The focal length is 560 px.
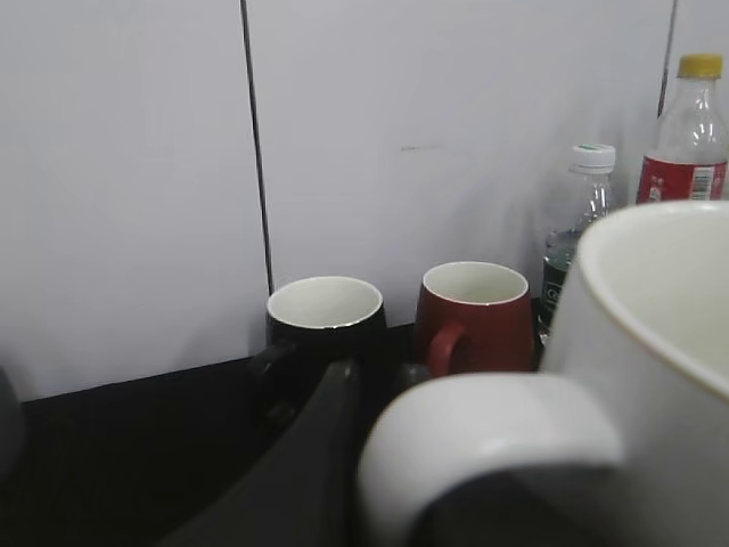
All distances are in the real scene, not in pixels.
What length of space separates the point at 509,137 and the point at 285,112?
0.21m

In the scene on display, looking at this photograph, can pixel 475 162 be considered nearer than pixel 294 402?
No

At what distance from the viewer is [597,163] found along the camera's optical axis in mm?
437

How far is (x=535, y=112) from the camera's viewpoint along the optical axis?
52.3cm

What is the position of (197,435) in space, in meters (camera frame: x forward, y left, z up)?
(0.391, 0.116, -0.125)

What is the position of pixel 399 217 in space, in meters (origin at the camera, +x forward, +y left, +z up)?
(0.514, -0.032, 0.035)

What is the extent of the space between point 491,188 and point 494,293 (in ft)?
0.44

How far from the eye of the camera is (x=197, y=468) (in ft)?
1.18

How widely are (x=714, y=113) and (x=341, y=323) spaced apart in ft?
1.13

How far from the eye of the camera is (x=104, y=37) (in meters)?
0.40

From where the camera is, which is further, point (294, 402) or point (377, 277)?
point (377, 277)

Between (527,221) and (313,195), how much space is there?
22.2 centimetres

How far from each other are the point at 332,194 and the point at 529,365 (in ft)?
0.70

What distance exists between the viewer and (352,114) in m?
0.47

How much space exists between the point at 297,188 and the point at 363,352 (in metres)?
0.17

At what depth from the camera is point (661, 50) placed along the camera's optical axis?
1.784 feet

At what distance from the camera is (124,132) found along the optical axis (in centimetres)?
41.9

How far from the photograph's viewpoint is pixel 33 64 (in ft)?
1.27

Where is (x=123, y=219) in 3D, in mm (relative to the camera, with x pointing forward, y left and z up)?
(439, 187, 28)

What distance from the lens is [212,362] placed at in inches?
19.49
